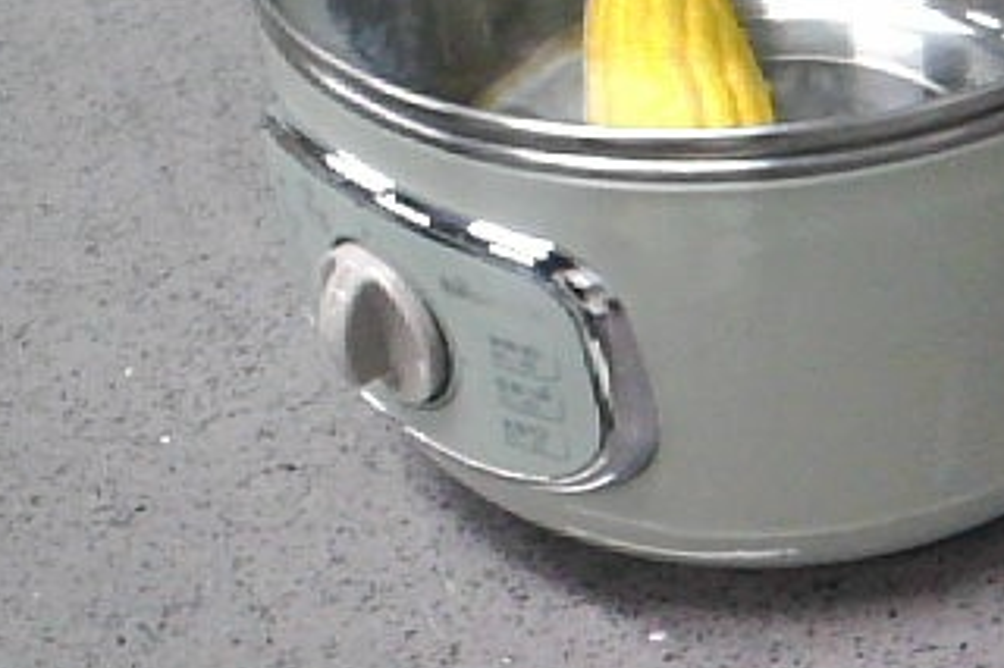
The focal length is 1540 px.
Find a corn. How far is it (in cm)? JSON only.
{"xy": [666, 36], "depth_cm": 40.4}
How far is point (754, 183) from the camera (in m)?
0.291
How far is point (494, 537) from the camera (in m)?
0.418
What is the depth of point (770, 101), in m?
0.400
